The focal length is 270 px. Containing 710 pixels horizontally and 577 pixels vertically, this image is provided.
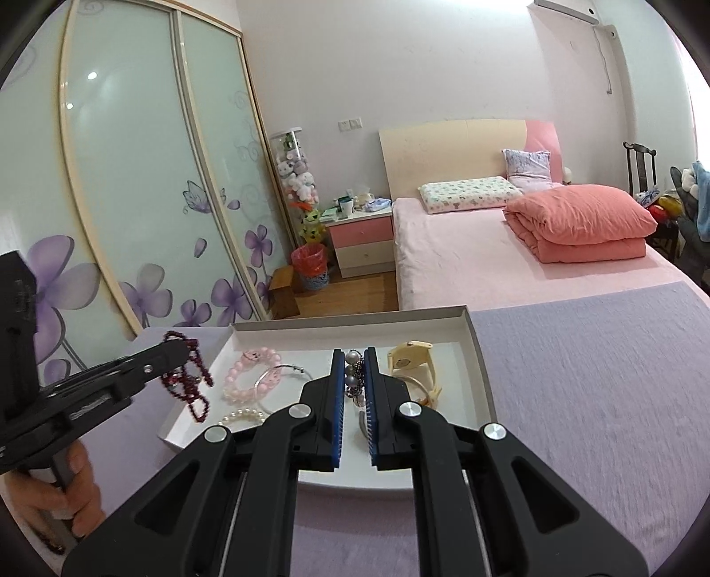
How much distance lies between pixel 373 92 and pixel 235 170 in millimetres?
1148

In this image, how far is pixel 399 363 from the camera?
269mm

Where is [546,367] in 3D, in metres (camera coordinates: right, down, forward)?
(0.203, 0.084, 0.229)

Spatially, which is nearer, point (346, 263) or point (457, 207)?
point (457, 207)

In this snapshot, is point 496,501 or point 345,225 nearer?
point 496,501

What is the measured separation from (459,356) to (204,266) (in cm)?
131.1

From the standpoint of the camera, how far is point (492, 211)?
1.46 metres

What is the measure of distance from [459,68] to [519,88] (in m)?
0.52

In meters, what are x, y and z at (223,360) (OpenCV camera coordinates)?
(-0.183, 0.100, 0.342)

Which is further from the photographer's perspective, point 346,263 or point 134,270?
point 346,263

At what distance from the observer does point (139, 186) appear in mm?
817

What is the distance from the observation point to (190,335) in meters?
0.43

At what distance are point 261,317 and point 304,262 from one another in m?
0.49

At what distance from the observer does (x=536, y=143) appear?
1.56 metres

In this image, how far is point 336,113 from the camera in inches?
69.58

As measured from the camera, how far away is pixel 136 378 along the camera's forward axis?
111mm

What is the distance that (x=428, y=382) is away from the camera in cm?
25.9

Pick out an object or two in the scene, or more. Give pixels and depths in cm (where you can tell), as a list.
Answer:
- tray (355, 318): 33.5 cm
- necklace (189, 384)
- white pearl bracelet (244, 414)
- lilac cloth-covered table (599, 377)
